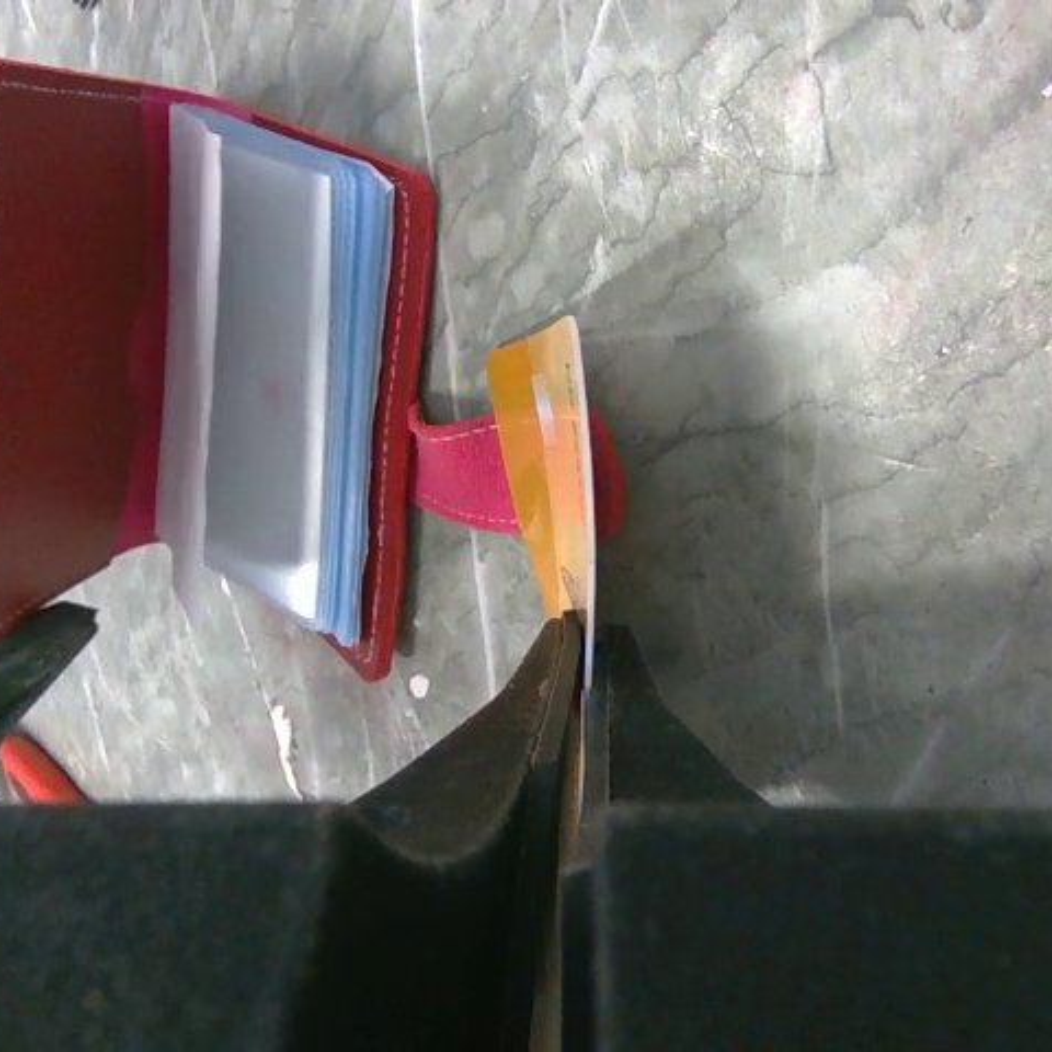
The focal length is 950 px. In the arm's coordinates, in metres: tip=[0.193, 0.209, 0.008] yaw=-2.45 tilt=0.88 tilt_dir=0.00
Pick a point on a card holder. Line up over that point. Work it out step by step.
Card holder: pixel (64, 132)
Spot straight below the gripper: (628, 625)
Error right in the image ≈ -0.093 m
Error up in the image ≈ 0.076 m
Image right, in the arm's axes = (cos(yaw), sin(yaw)) = (cos(-2.45), sin(-2.45)) = (-0.770, -0.638)
Image up, in the arm's axes = (-sin(yaw), cos(yaw)) = (0.638, -0.770)
Move = error right × image right + error up × image up = -0.093 × (-0.770, -0.638) + 0.076 × (0.638, -0.770) = (0.120, 0.001) m
Goal = tip + move = (0.193, 0.209) + (0.120, 0.001) = (0.313, 0.210) m
Distance to move = √(0.120² + 0.001²) = 0.120 m
Already lined up (within 0.02 m)? 0.120 ≥ 0.02, so no
